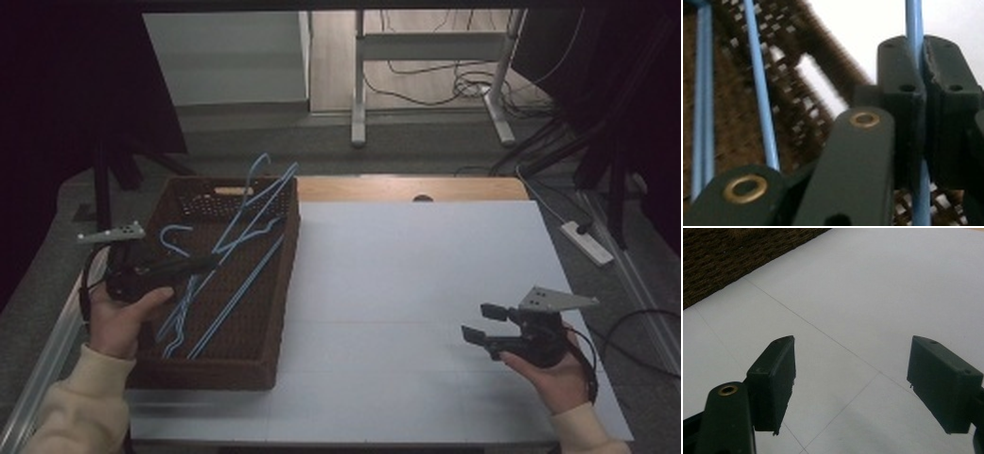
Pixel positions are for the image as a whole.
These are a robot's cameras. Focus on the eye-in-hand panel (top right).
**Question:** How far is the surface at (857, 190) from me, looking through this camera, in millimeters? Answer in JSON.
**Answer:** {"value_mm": 60}

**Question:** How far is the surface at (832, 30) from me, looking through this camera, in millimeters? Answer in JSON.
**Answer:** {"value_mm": 429}

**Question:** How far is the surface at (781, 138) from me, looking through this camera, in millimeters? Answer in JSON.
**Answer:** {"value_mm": 308}

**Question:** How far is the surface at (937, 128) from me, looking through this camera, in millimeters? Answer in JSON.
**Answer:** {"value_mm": 86}

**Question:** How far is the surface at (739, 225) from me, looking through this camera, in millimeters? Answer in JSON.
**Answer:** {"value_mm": 59}

